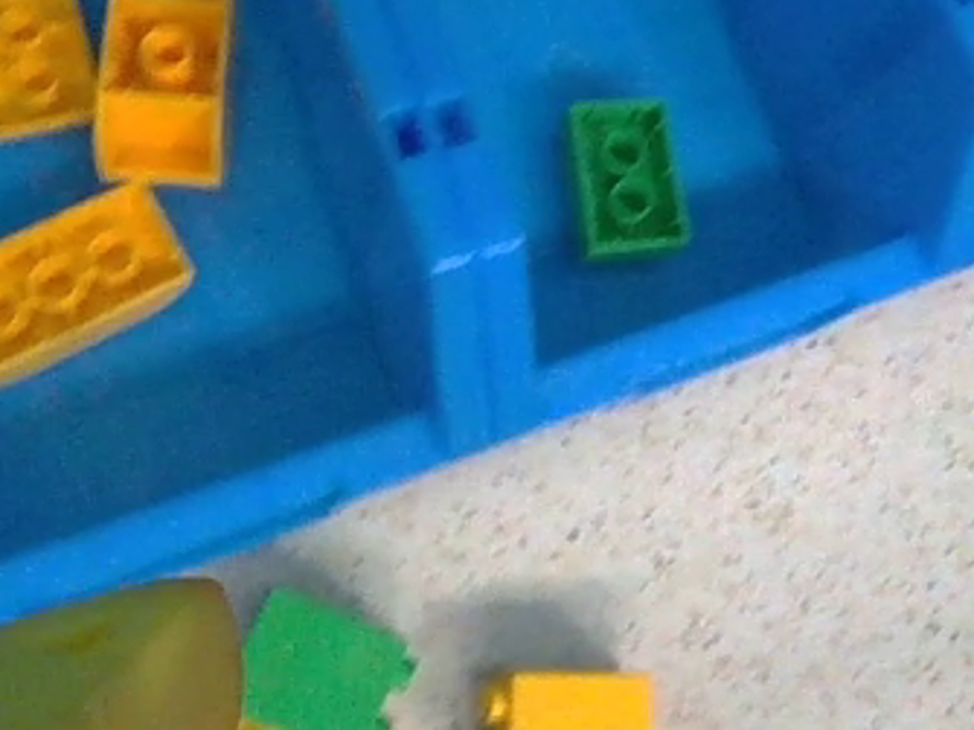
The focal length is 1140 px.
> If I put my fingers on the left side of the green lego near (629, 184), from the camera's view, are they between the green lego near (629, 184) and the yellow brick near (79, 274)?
yes
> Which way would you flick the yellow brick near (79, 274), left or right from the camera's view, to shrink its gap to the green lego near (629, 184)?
right
